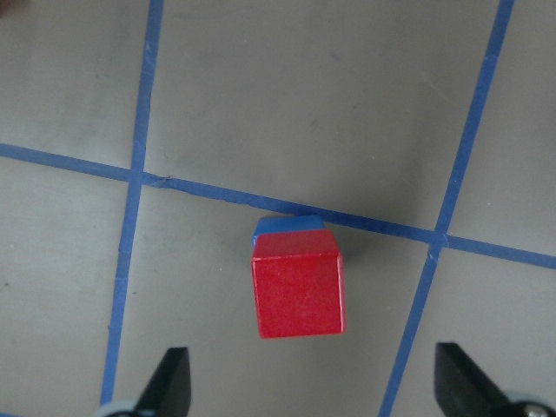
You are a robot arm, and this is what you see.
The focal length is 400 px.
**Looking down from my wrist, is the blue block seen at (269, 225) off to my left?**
Yes

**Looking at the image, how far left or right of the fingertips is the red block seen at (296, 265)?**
Left 0.3 cm

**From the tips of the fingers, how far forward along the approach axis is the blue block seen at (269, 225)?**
Roughly 13.5 cm

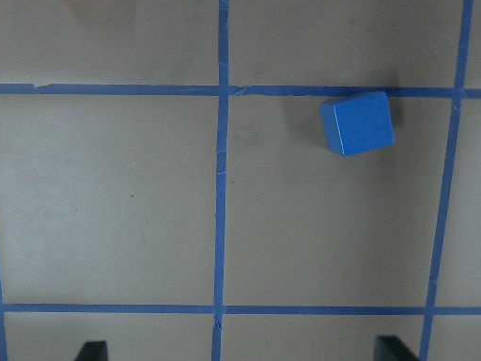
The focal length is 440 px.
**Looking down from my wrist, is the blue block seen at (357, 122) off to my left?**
No

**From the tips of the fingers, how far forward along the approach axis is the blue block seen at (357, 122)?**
Roughly 25.0 cm

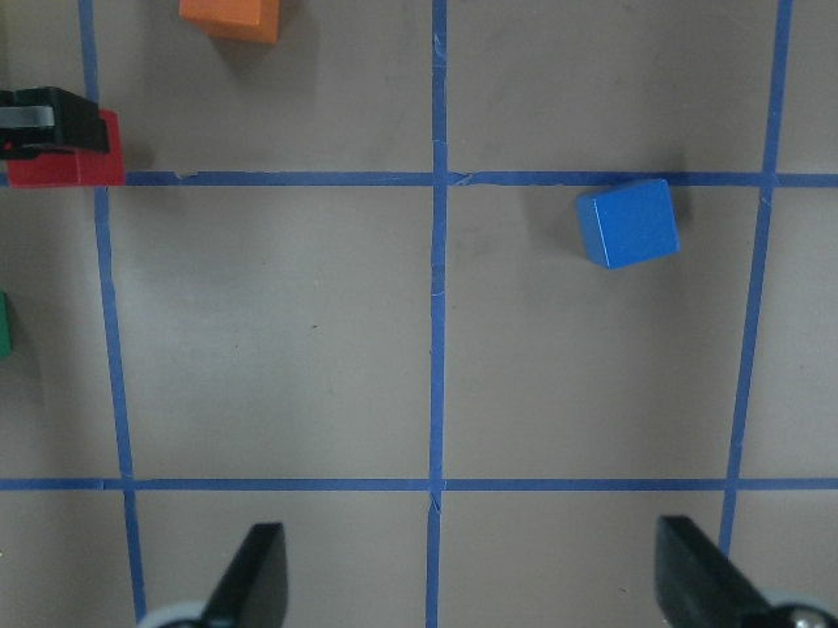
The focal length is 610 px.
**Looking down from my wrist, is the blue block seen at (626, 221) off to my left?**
No

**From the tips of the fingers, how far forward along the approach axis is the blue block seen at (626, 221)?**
Roughly 24.8 cm

